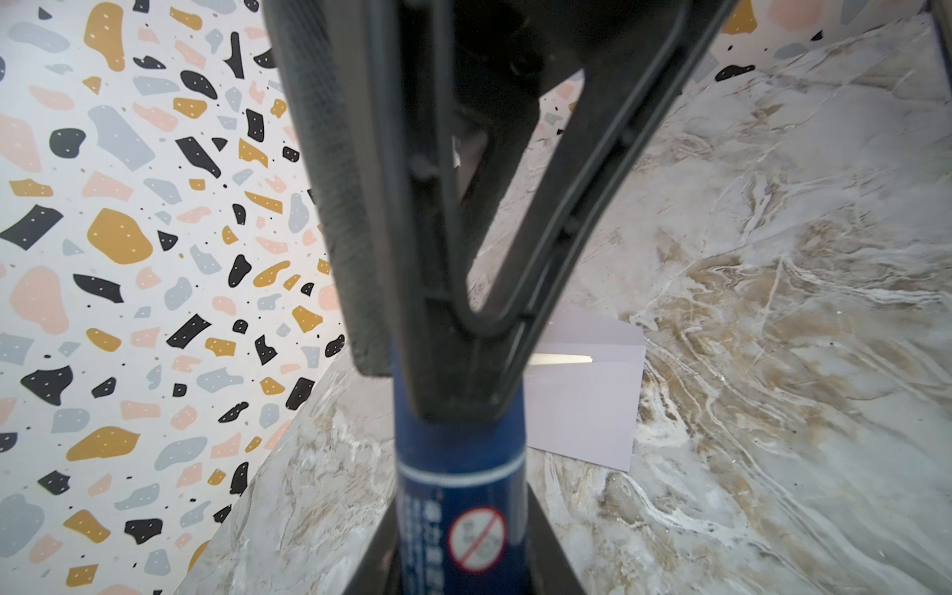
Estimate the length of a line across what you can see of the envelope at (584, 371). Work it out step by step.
Physical size ≈ 14.4 cm
Edges: (570, 456), (594, 313)
Size in the image = √((594 - 570)² + (456 - 313)²) = 145 px
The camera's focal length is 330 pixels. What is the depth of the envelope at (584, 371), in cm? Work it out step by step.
Distance = focal length · physical size / size in the image = 330 · 14.4 / 145 = 32.8 cm
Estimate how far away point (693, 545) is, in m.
0.220
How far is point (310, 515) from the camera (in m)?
0.421
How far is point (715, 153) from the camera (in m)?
0.413
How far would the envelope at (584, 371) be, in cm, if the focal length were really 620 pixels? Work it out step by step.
Distance = focal length · physical size / size in the image = 620 · 14.4 / 145 = 61.6 cm
